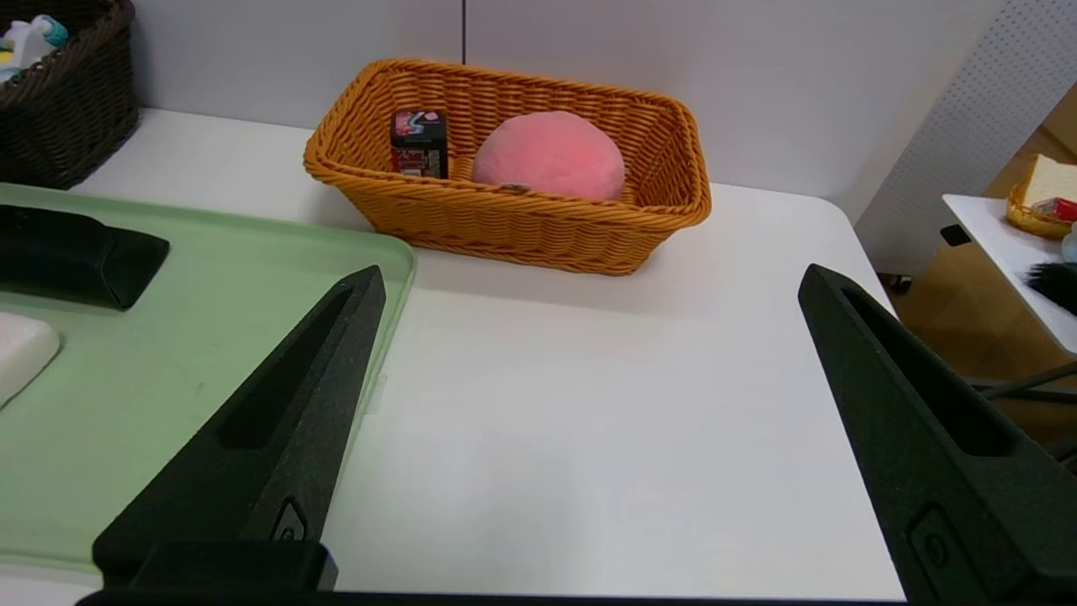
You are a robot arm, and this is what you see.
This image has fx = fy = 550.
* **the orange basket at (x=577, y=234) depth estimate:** 403 mm
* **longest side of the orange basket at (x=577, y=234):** 290 mm
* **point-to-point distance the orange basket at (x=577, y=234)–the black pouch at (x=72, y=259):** 338 mm
